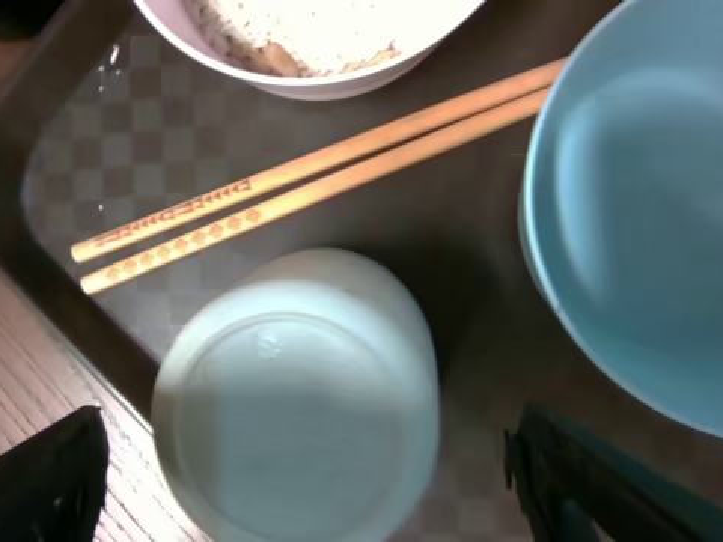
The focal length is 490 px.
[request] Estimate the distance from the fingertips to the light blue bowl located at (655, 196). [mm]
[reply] approximately 148 millimeters
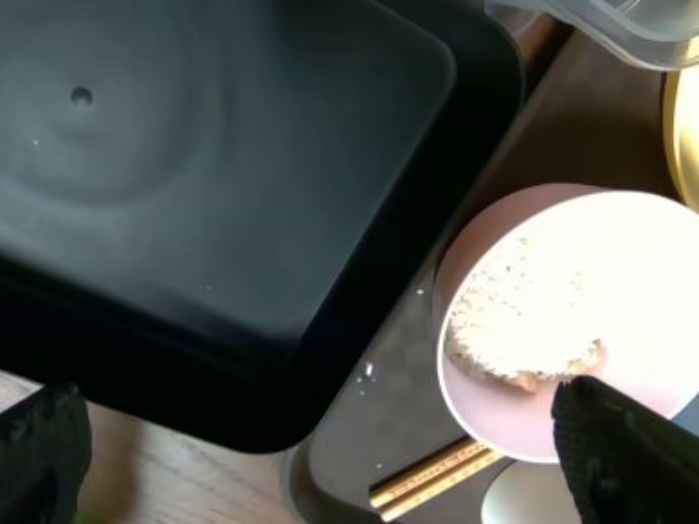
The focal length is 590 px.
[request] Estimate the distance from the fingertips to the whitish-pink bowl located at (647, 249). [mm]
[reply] approximately 203 millimeters
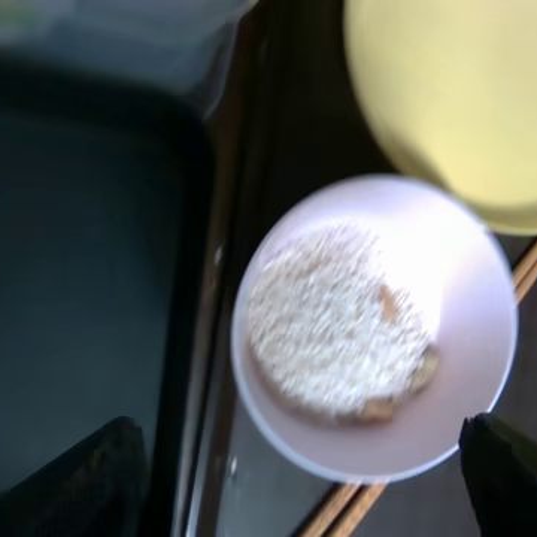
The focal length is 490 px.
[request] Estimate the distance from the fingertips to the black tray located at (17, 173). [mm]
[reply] approximately 172 millimeters
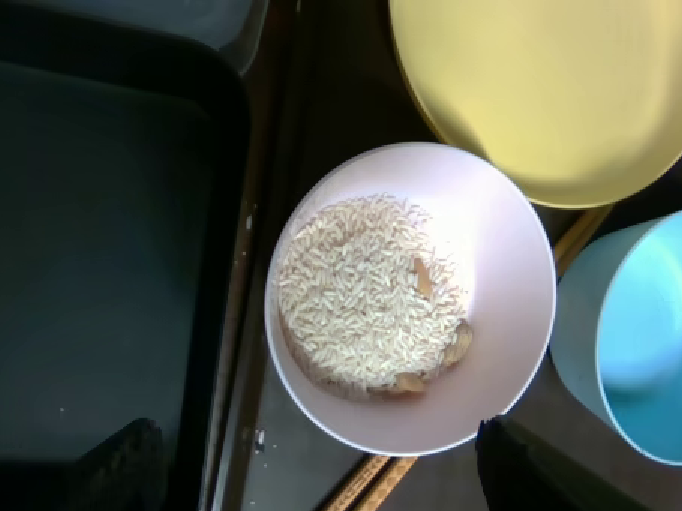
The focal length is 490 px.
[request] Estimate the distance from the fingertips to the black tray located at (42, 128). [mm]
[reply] approximately 171 millimeters
